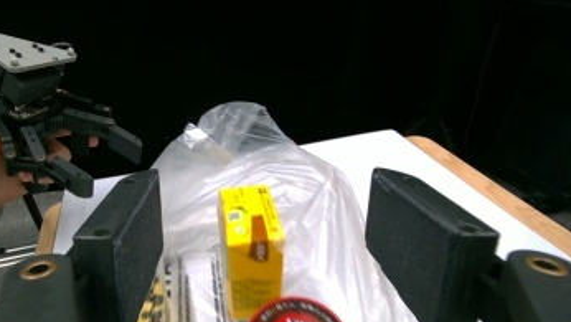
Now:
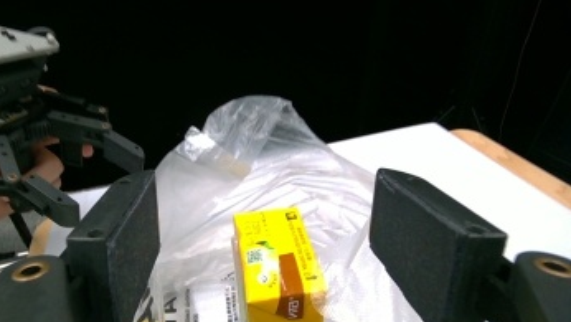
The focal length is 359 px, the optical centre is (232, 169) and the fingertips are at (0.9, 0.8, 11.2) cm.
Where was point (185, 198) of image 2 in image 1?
[182, 179]
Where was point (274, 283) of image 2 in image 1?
[247, 233]
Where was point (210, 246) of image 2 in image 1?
[199, 221]
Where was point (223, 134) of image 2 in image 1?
[213, 129]
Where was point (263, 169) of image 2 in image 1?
[243, 158]
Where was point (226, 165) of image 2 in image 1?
[215, 153]
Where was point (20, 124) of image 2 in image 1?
[42, 118]
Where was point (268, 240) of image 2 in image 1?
[244, 205]
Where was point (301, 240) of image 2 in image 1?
[268, 206]
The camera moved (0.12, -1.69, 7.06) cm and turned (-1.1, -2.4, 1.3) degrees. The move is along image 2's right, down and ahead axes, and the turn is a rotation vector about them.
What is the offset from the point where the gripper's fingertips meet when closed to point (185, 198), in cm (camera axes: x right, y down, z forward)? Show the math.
Same point in image 1: (182, 179)
Lens distortion: small
Corrected for the turn = (182, 179) rotated by (1.1, 2.4, -1.3) degrees = (197, 173)
Shift in y = 173 - 198 = -25 px
Pixels from centre = 173 - 169 = 4 px
Depth = (focal length * move down - pixels from centre * move ahead) / shift = (359 * (-1.69) - 4 * 7.06) / (-25) = (-606.71 - 28.24) / (-25) = -634.95 / (-25) = 25.4 cm
Right of the camera = (x - centre x) * depth / focal length = (185 - 232) * 25.4 / 359 = -3.3 cm
Down from the camera = (y - centre y) * depth / focal length = (198 - 169) * 25.4 / 359 = 2.1 cm
From the fingertips = (right, down, depth) - fingertips = (-3.3, 2.1, 25.4) - (0.9, 0.8, 11.2) = (-4.2, 1.3, 14.2) cm
Between the fingers? no
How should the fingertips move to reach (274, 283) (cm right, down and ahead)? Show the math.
Same point in image 1: (247, 233)
Lens distortion: small
Corrected for the turn = (247, 233) rotated by (1.1, 2.4, -1.3) degrees = (263, 226)
Shift in y = 226 - 283 = -57 px
Pixels from centre = 226 - 169 = 57 px
Depth = (focal length * move down - pixels from centre * move ahead) / shift = (359 * (-1.69) - 57 * 7.06) / (-57) = (-606.71 - 402.42) / (-57) = -1009.13 / (-57) = 17.7 cm
Right of the camera = (x - centre x) * depth / focal length = (274 - 232) * 17.7 / 359 = 2.1 cm
Down from the camera = (y - centre y) * depth / focal length = (283 - 169) * 17.7 / 359 = 5.6 cm
From the fingertips = (right, down, depth) - fingertips = (2.1, 5.6, 17.7) - (0.9, 0.8, 11.2) = (1.2, 4.8, 6.5) cm
Between the fingers? no
